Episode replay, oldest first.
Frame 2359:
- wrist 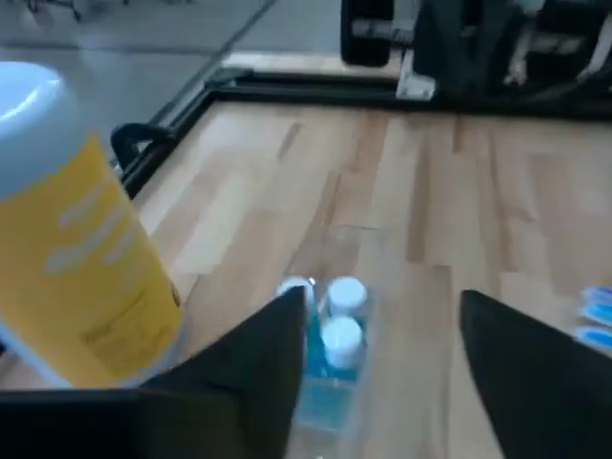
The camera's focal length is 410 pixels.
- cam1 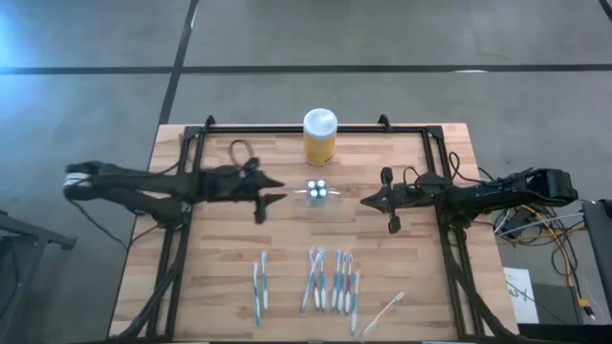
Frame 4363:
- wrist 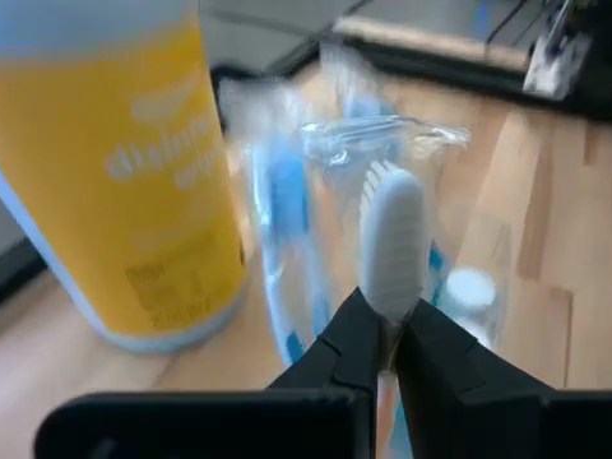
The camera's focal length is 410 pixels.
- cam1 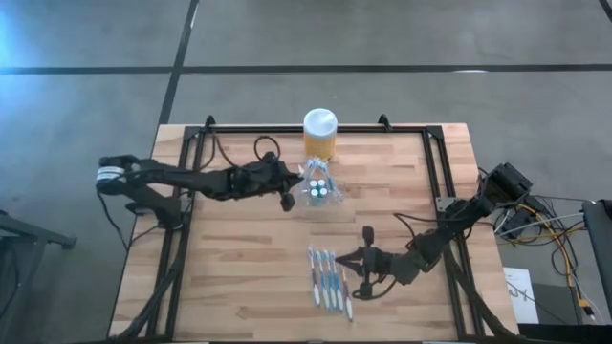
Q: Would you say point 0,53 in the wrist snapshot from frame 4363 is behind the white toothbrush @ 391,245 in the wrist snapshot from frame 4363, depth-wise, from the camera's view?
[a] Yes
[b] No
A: a
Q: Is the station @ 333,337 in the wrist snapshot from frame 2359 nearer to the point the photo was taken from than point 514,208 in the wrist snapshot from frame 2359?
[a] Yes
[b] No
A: a
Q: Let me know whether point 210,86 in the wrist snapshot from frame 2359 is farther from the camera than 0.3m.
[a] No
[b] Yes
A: b
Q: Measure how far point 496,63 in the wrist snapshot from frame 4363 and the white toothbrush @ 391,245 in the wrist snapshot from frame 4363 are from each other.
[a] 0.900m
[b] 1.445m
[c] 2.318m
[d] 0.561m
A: d
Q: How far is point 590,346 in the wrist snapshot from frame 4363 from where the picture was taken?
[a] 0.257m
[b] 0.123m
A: a
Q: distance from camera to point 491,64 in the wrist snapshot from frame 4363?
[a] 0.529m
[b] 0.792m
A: a
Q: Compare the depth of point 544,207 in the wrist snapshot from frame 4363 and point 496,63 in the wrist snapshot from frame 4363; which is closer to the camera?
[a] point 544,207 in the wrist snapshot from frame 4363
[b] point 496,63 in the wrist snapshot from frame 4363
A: a
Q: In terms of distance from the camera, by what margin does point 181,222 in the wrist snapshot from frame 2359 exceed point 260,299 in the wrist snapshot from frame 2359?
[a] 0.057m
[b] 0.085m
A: b
